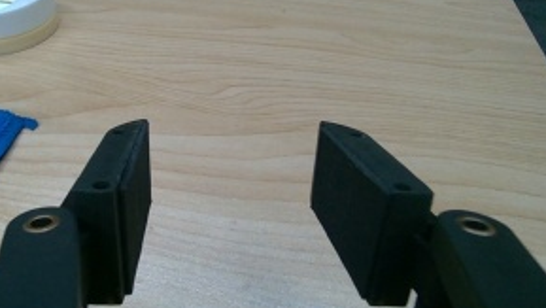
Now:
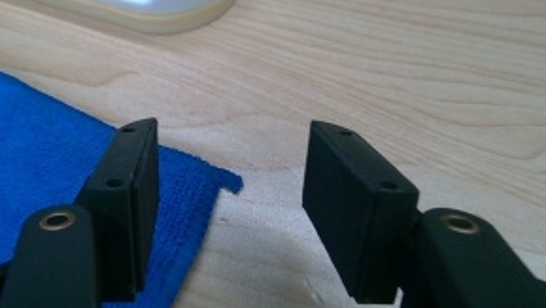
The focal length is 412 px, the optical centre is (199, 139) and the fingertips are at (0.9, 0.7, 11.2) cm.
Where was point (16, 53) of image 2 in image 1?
out of view
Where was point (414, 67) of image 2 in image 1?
[159, 57]
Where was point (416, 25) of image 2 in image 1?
[165, 37]
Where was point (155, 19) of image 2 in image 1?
out of view
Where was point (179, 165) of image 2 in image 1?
out of view
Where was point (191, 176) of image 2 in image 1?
[1, 121]
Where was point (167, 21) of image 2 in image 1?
[0, 44]
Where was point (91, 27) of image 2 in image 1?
out of view
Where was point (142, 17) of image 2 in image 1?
out of view
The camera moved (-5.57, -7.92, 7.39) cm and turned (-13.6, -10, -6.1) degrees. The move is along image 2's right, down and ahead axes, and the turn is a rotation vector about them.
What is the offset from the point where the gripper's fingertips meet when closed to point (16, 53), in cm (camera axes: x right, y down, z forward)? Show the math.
Match in image 1: out of view, so can't triangulate
Depth by eye ≈ 18.3 cm
Right of the camera = (x - centre x) * depth / focal length = (16 - 199) * 18.3 / 412 = -8.1 cm
Down from the camera = (y - centre y) * depth / focal length = (53 - 139) * 18.3 / 412 = -3.8 cm
Offset = (right, down, depth) - fingertips = (-8.1, -3.8, 18.3) - (0.9, 0.7, 11.2) = (-9.0, -4.5, 7.1) cm
Is that point where the fingertips would close? no
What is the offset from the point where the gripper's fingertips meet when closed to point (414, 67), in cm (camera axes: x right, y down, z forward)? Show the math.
Match in image 1: (159, 57)
Lens distortion: small
Corrected for the turn = (159, 57) rotated by (13.6, 10, 6.1) degrees = (246, -52)
Parallax in x = 246 - 414 = -168 px
Pixels from centre = 246 - 199 = 47 px
Depth = (focal length * move right - pixels from centre * move ahead) / parallax = (412 * (-5.57) - 47 * 7.39) / (-168) = (-2294.84 - 347.33) / (-168) = -2642.17 / (-168) = 15.7 cm
Right of the camera = (x - centre x) * depth / focal length = (414 - 199) * 15.7 / 412 = 8.2 cm
Down from the camera = (y - centre y) * depth / focal length = (67 - 139) * 15.7 / 412 = -2.7 cm
Offset = (right, down, depth) - fingertips = (8.2, -2.7, 15.7) - (0.9, 0.7, 11.2) = (7.3, -3.4, 4.5) cm
Is that point where the fingertips would close? no
